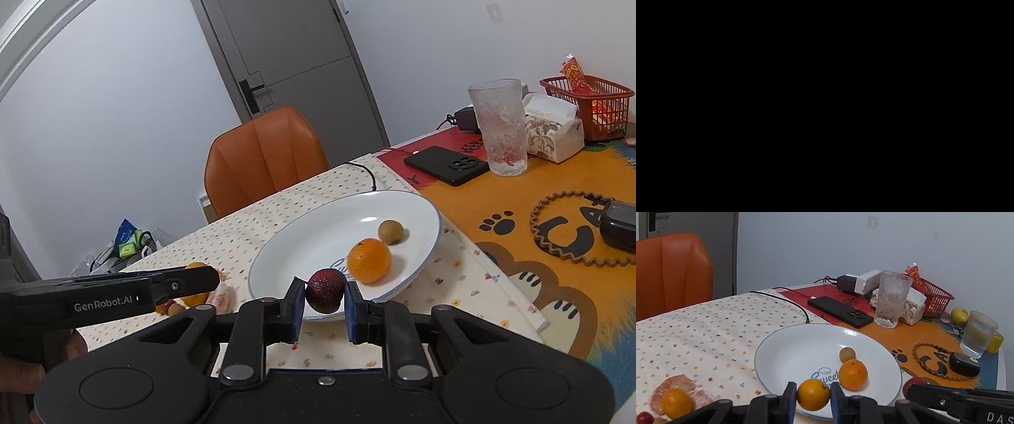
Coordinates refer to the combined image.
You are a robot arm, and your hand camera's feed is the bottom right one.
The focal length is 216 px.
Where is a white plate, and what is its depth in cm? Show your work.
Location: (794, 356)
Opposite edges: (755, 354), (900, 368)
Size in pixels = sqrt((900 - 755)^2 + (368 - 354)^2) = 146 px
Physical size: about 20.4 cm
Depth = focal length * physical size / size in pixels = 216 * 20.4 / 146 = 30.2 cm
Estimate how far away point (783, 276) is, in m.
1.349
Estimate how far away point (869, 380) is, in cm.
30.8
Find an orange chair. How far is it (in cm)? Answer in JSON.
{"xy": [662, 273], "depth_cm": 74.2}
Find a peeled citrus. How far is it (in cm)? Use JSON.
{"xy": [672, 393], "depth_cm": 20.2}
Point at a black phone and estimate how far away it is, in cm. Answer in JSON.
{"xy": [840, 315], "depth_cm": 49.7}
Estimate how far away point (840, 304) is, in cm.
55.5
